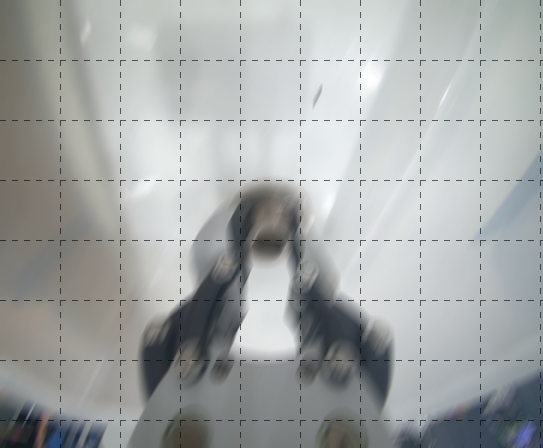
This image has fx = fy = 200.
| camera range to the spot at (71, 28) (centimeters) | 7.4 |
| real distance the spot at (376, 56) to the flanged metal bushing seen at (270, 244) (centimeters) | 10.6 |
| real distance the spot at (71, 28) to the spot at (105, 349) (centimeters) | 17.0 |
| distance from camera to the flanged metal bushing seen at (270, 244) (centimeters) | 12.7 |
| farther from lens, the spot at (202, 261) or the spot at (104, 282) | spot at (104, 282) |
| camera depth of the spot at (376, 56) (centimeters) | 8.4 |
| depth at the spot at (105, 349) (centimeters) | 12.1 |
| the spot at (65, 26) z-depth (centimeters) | 7.2 |
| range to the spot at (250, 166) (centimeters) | 11.4 |
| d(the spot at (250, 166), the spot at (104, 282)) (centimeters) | 12.1 |
